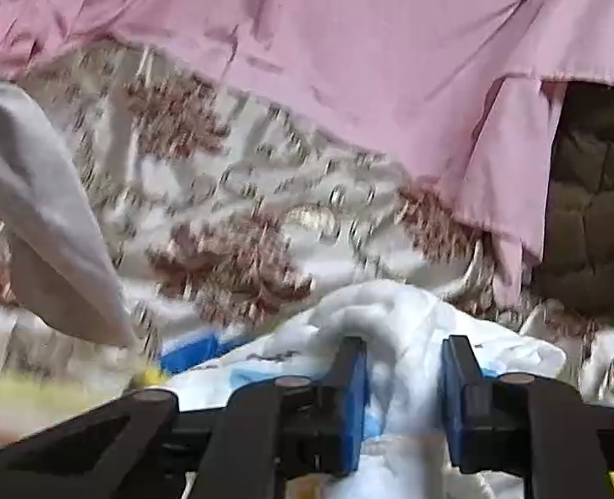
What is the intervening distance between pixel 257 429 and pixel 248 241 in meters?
0.582

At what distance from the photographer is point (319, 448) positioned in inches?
3.70

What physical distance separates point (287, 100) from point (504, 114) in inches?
12.20

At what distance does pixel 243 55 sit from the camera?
3.049 feet

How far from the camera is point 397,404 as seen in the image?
0.411ft

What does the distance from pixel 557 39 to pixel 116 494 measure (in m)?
0.952

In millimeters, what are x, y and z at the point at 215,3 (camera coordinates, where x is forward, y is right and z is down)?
(1097, -175, -437)

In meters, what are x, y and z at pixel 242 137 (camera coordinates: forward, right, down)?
(0.815, -0.084, -0.141)

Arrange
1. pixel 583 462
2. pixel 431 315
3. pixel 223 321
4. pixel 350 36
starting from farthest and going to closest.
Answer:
pixel 350 36 → pixel 223 321 → pixel 431 315 → pixel 583 462

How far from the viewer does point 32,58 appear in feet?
2.883

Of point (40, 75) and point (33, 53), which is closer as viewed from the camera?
point (40, 75)

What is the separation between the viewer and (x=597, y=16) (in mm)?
846

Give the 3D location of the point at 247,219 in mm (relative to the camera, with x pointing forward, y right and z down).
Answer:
(686, -64, -31)

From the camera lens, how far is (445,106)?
1107mm

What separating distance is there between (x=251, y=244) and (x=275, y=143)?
207 mm

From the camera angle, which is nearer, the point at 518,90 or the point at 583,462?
the point at 583,462

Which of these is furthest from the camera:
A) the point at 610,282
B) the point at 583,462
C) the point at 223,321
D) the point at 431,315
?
the point at 610,282

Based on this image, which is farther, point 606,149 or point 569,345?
point 606,149

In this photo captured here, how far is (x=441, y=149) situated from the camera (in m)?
1.073

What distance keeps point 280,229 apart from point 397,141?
1.439 feet

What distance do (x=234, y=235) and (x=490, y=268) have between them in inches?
14.11

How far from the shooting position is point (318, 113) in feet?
3.002

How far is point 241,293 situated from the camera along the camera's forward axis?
2.115ft
